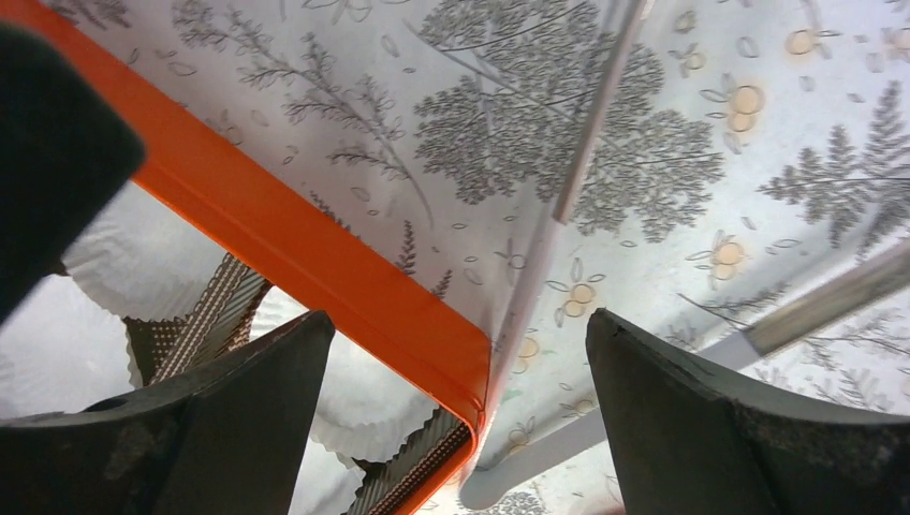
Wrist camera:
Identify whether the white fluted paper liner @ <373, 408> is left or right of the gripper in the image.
Left.
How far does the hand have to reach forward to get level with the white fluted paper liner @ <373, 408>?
About 0.4 in.
